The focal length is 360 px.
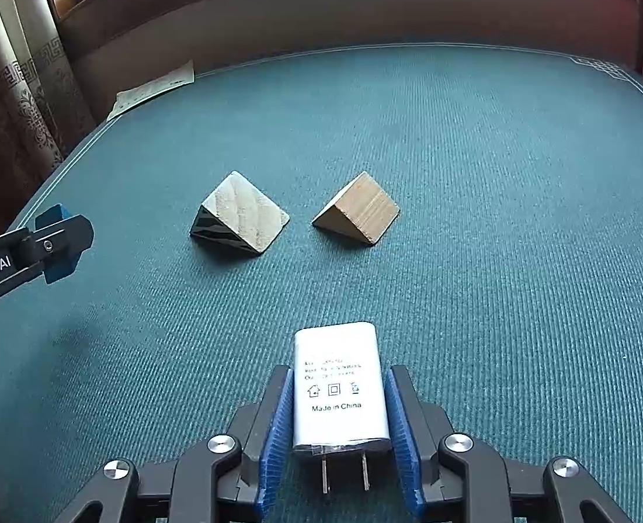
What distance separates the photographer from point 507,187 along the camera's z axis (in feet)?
0.599

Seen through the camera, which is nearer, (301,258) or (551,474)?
(551,474)

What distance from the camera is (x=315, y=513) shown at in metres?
0.098

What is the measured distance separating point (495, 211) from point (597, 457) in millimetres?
129

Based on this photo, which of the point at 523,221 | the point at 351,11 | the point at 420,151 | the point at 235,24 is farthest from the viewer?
the point at 235,24

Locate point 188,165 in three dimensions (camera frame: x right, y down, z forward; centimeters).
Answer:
(-10.7, -7.7, 26.9)

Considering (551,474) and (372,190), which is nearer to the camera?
(551,474)

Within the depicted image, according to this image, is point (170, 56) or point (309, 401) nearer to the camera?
point (309, 401)

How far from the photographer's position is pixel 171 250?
7.94 inches

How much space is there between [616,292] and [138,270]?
256 mm

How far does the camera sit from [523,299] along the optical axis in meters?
0.135

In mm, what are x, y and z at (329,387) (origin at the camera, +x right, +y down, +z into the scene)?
(2, 39, 107)

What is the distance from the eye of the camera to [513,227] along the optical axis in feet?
0.533

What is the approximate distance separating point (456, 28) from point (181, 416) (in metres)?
0.541

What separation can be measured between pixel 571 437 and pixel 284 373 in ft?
0.342

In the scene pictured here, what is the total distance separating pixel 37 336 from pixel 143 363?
10.7 cm

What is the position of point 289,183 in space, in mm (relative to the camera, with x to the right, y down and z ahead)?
(-20, -49, 220)

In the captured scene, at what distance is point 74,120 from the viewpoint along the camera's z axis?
0.574 meters

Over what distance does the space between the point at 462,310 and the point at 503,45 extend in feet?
1.399

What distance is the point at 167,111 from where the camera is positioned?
385 millimetres

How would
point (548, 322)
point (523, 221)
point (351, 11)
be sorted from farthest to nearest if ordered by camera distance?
point (351, 11) > point (523, 221) > point (548, 322)

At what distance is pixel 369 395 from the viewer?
0.103 meters

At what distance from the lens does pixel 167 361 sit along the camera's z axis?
0.150 metres
